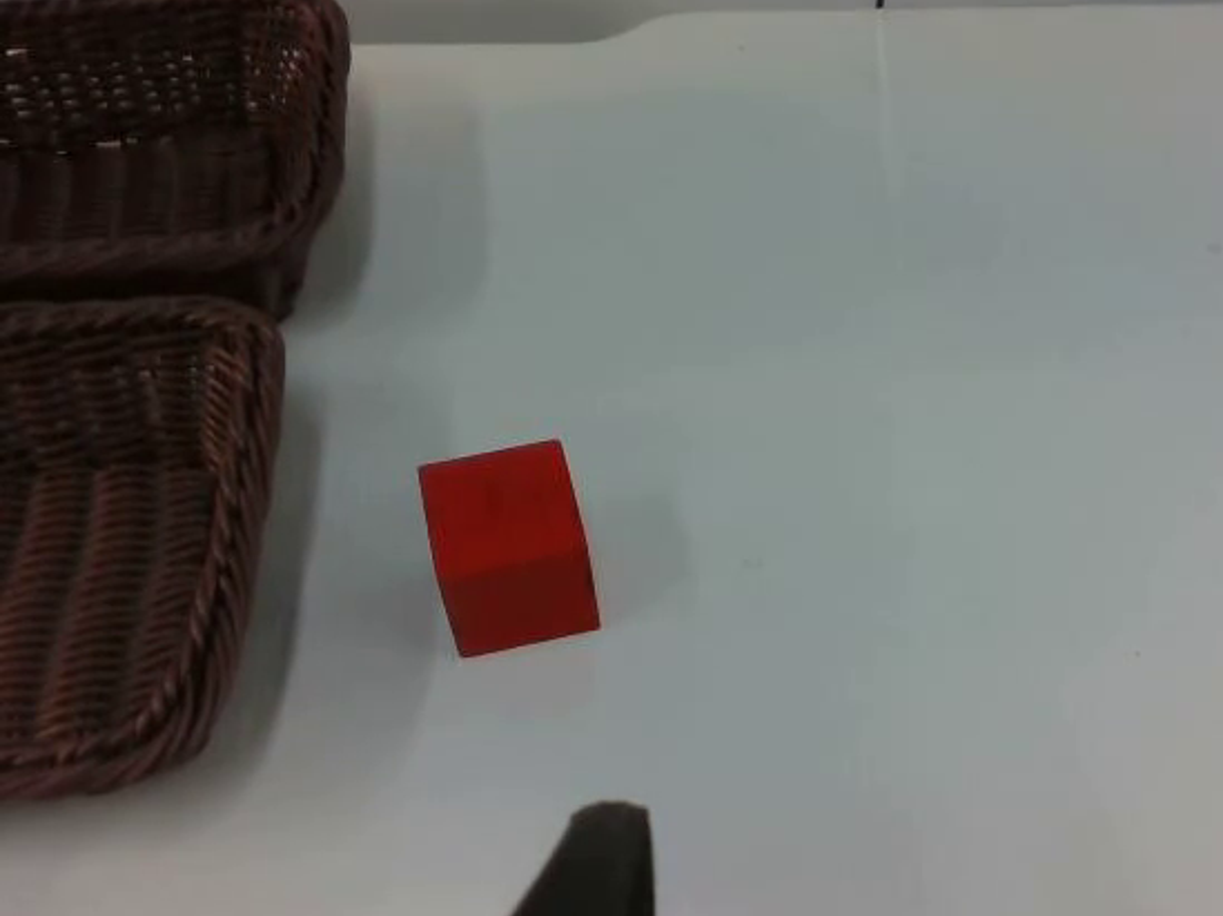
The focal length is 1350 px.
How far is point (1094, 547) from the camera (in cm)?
48.8
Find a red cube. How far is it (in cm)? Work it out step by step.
Position in the image: (506, 547)
Endpoints: (490, 453), (529, 645)
Size in the image = √((529 - 490)² + (645 - 453)²) = 196 px
Real size ≈ 6.7 cm
Depth = focal length · real size / size in the image = 1350 · 6.7 / 196 = 46.1 cm
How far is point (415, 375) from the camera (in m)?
0.552
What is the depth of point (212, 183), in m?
0.605
